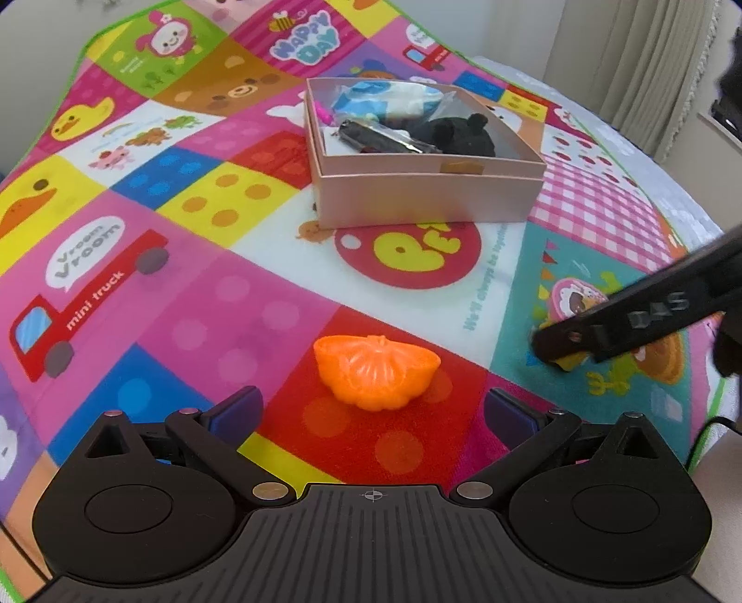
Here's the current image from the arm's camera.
| the orange cup-like toy seen at (372,373) - width (centimetres) | 3.6 |
| dist the orange cup-like toy seen at (372,373) to the black plush toy seen at (454,135) (centimetres) | 22.9 |
